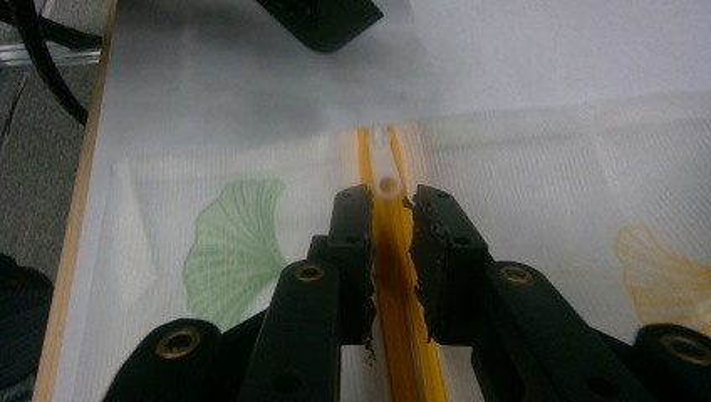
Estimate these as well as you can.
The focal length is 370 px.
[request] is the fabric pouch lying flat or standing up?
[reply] it's lying flat on the table.
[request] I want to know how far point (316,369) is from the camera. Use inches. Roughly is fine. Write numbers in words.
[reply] two inches
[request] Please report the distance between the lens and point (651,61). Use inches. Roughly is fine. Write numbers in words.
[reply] six inches
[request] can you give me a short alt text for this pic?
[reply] a black robot gripper reaches over a white pouch with leaf prints and an orange zipper.
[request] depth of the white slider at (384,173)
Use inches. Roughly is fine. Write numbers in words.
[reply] five inches
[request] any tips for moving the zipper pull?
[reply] grip the tab gently, hold the fabric steady and pull along the zipper
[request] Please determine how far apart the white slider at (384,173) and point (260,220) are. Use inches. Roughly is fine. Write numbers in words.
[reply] two inches
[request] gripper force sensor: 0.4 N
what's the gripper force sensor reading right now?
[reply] 0.4 N
